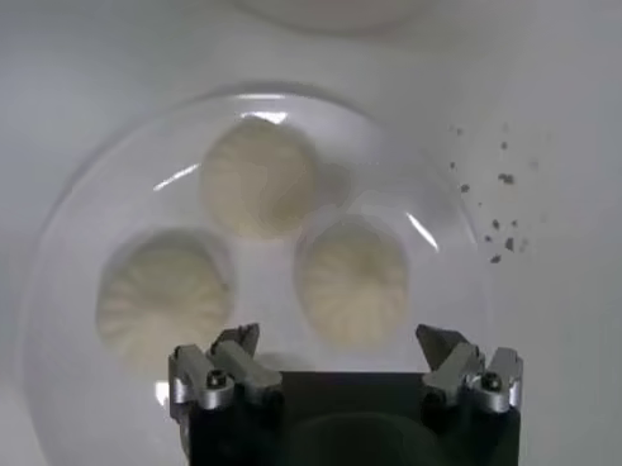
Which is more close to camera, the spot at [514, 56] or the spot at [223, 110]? the spot at [223, 110]
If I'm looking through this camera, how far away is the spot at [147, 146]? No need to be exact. 28cm
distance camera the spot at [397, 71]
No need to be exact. 35cm
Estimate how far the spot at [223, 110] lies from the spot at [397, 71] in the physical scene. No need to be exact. 15cm
